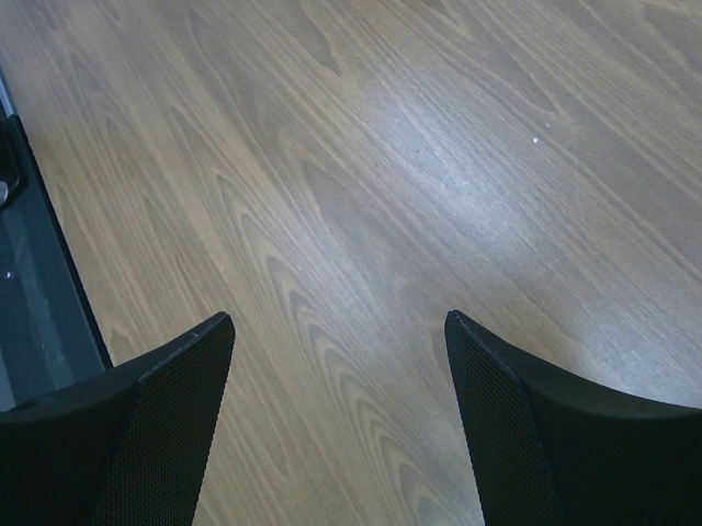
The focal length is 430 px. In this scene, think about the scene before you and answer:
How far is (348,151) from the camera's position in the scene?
0.313 meters

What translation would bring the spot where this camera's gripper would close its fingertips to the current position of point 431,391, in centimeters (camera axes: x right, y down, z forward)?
(5.4, 5.8, 11.5)

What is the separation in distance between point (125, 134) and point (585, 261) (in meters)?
0.421

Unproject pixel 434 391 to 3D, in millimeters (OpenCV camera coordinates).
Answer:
(50, 78, 263)

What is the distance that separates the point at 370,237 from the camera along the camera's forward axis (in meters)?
0.296

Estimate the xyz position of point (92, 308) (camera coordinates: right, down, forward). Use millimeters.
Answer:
(-250, 41, 409)

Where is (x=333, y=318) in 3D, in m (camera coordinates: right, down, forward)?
(-0.014, 0.037, 0.299)

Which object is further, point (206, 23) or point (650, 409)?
point (206, 23)

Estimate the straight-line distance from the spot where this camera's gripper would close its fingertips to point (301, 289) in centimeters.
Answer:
16.8

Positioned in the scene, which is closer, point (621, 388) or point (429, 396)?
point (621, 388)

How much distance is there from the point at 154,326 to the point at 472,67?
0.324 m

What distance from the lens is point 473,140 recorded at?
10.84 inches

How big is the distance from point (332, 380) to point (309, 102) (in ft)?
0.690

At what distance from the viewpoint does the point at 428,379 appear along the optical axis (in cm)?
26.6

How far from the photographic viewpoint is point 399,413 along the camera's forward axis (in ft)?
0.889

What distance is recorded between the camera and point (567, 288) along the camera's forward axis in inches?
9.47

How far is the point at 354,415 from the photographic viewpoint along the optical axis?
0.283 m

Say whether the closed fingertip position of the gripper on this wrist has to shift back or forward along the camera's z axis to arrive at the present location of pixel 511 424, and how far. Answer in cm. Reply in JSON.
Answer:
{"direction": "back", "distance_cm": 6.2}

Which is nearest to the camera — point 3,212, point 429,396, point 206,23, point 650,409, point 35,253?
point 650,409

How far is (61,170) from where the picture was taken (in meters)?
0.462

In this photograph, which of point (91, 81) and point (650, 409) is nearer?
point (650, 409)

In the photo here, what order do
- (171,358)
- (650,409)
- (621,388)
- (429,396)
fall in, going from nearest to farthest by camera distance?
(650,409) → (171,358) → (621,388) → (429,396)

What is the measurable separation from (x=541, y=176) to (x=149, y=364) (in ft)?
0.772

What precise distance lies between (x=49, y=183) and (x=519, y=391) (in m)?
0.543

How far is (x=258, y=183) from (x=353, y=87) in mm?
105

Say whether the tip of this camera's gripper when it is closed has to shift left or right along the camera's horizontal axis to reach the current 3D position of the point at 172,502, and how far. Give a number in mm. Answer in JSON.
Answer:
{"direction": "left", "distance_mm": 36}

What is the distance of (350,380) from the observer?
0.288 m
